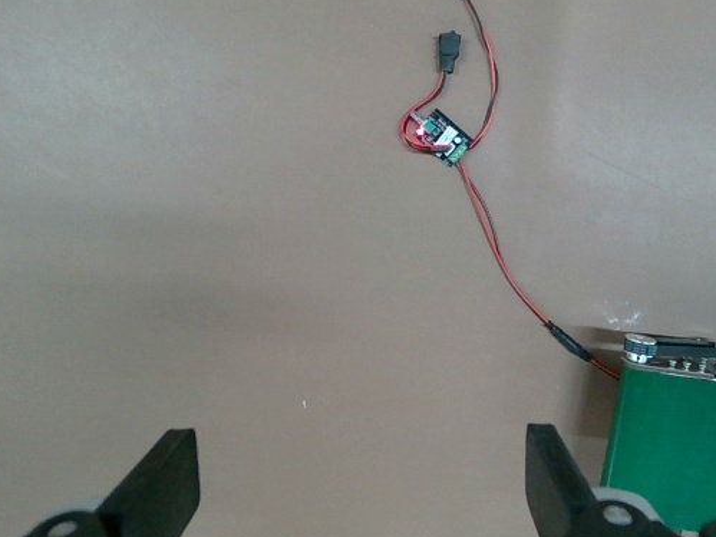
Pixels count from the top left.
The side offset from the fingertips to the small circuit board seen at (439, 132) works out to 48mm right.
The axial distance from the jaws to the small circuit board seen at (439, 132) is 391mm.
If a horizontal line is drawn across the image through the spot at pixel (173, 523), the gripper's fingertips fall above it.
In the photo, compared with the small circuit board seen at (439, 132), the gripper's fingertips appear lower.
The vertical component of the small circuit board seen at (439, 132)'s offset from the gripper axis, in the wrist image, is 122mm up.
